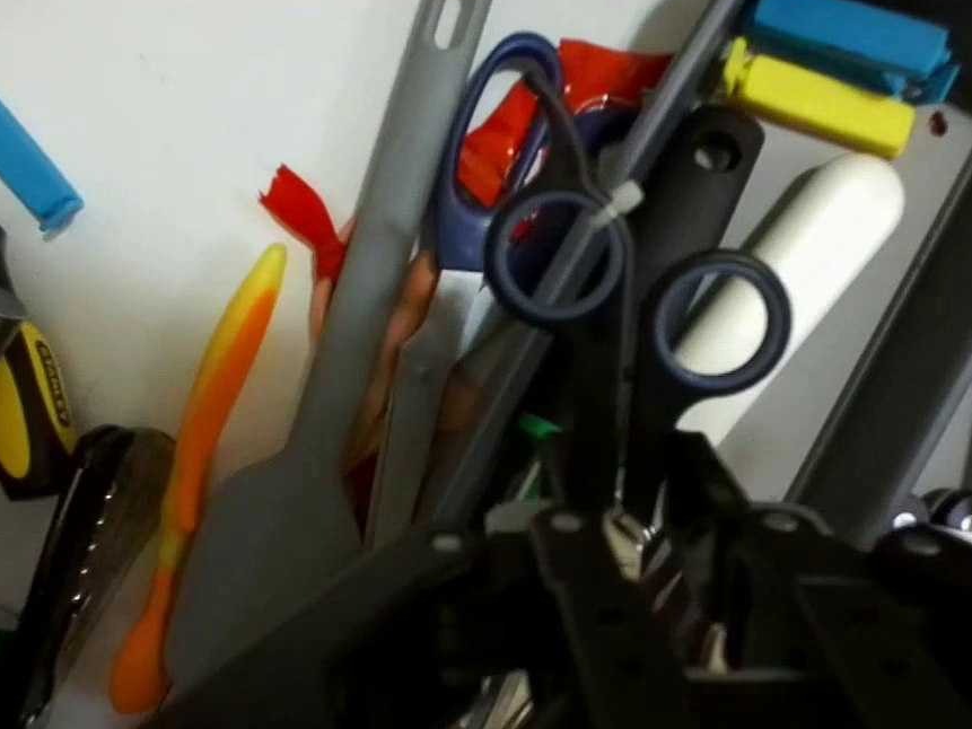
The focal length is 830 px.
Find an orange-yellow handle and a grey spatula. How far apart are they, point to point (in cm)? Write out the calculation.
Orange-yellow handle: at (136, 682), depth ≈ 27.9 cm
Grey spatula: at (277, 538), depth ≈ 26.9 cm
Gap across the image ≈ 7.0 cm
Depth gap = 27.9 - 26.9 = 1.0 cm
Distance = √(gap across the image² + depth gap²) = √(7.0² + 1.0²) = 7.1 cm
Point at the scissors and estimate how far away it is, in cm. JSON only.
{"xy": [587, 321], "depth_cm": 15.5}
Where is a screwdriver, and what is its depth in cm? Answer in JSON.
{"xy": [20, 416], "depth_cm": 25.7}
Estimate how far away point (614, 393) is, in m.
0.154
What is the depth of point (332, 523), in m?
0.268
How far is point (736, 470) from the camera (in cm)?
27.0
